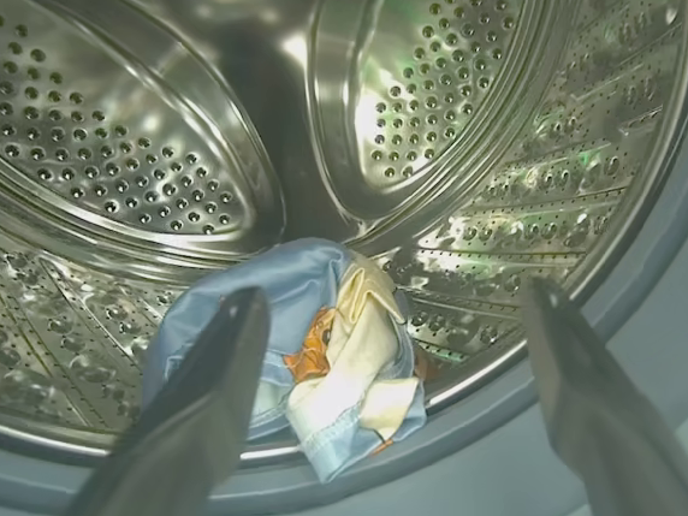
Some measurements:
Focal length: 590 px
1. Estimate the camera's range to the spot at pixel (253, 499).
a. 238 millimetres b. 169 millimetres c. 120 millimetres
a. 238 millimetres
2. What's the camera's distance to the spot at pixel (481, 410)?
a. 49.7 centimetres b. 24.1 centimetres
b. 24.1 centimetres
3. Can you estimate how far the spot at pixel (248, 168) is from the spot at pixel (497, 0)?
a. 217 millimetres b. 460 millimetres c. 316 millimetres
a. 217 millimetres
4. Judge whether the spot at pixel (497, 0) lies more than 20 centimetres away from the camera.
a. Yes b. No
a. Yes
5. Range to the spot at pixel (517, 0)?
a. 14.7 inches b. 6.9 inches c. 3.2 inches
a. 14.7 inches
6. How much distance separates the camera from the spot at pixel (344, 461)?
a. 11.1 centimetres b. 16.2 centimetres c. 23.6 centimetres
c. 23.6 centimetres
